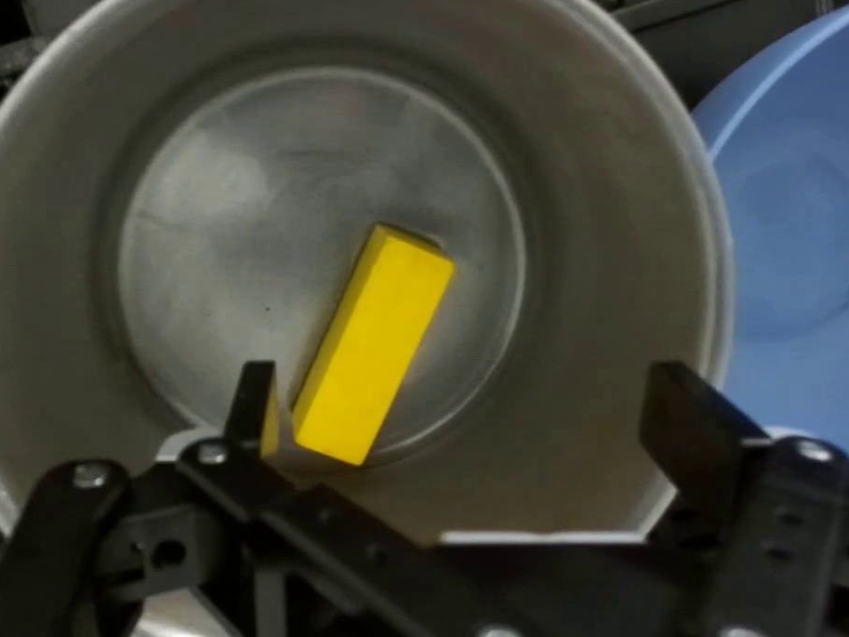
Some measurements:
Prompt: 1.4cm wide hole, the whole block pass or not
Response: No

Prompt: Could you tell me how long the whole block is in the real world in centimetres?
Response: It measures roughly 8.4cm.

Prompt: Give the depth of the pot relative to the camera. In centimetres, please.
Response: Somewhere near 17.9cm.

